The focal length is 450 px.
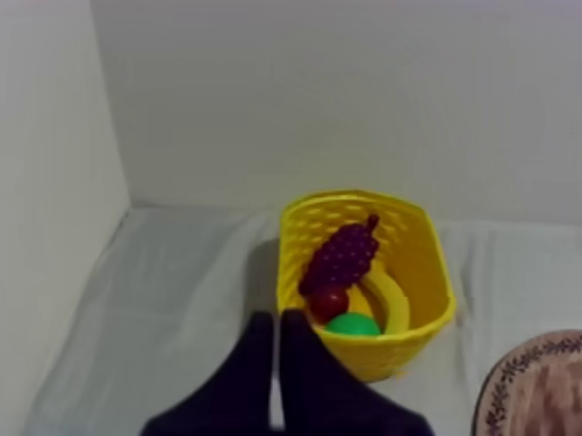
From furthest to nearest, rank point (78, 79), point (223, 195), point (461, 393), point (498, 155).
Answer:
point (223, 195), point (498, 155), point (78, 79), point (461, 393)

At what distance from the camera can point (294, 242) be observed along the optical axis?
1.892 feet

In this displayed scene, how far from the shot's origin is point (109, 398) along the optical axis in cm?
48.3

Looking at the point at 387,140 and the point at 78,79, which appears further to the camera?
the point at 387,140

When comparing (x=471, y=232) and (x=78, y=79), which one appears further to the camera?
(x=471, y=232)

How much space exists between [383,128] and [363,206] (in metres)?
0.132

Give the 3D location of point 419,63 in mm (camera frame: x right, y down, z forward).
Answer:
(180, -214, 580)

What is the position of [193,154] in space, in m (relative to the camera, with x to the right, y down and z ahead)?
(-0.158, -0.103, 0.713)

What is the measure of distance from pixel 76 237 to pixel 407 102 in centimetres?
51.3

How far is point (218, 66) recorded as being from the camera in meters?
0.617

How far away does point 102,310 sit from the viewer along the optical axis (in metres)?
0.592

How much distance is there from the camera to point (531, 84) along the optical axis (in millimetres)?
569

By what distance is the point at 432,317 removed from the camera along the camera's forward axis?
18.76 inches

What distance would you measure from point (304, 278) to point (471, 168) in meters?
0.320

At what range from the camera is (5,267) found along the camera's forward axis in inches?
17.16

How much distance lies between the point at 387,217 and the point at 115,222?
1.427ft

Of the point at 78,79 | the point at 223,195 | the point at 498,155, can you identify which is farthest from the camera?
the point at 223,195

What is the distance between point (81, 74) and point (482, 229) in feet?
2.196

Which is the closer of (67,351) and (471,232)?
(67,351)

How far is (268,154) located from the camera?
698 millimetres

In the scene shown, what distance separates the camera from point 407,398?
19.11 inches

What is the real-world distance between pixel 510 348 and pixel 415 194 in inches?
11.50

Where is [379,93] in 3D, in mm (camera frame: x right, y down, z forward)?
(127, -177, 615)
